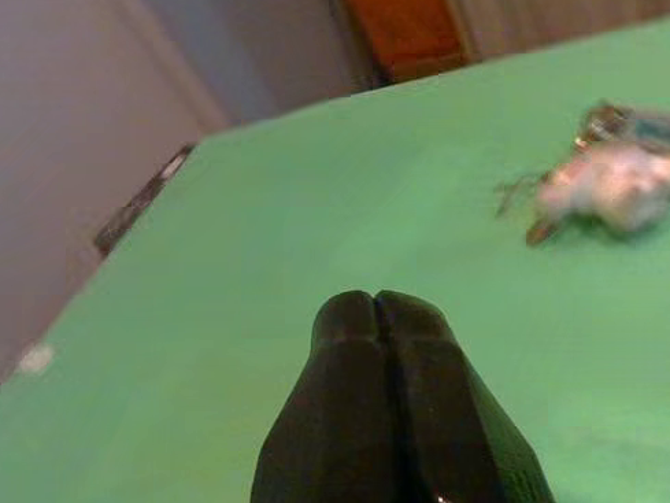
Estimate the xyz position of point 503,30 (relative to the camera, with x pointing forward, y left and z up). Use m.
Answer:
(0.797, -0.237, 0.310)

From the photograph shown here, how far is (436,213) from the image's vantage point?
0.27m

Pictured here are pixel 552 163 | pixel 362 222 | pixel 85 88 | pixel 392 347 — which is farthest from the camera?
pixel 85 88

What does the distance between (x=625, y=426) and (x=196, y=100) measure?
2.604ft

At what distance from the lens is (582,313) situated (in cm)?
18.9

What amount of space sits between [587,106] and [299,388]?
24.8cm

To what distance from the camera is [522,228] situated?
0.761 ft

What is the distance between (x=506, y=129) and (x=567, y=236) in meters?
0.10

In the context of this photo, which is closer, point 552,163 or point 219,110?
point 552,163

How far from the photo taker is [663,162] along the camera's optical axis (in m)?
0.20

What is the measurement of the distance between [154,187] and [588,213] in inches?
16.69

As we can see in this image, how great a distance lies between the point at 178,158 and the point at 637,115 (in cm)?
43.6

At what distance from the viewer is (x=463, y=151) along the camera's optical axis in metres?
0.30

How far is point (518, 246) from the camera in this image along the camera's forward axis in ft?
0.74

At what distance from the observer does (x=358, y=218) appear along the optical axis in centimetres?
30.7

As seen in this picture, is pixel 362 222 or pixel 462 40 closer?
pixel 362 222

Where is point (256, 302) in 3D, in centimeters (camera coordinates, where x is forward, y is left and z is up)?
(30.1, 4.2, -2.8)

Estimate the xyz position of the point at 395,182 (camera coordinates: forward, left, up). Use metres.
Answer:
(0.312, -0.033, 0.038)

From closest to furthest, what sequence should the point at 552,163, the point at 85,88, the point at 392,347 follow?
the point at 392,347, the point at 552,163, the point at 85,88

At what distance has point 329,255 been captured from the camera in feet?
0.97

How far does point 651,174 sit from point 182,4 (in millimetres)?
779

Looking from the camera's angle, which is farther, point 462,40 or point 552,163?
point 462,40

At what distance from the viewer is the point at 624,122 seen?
0.22 metres
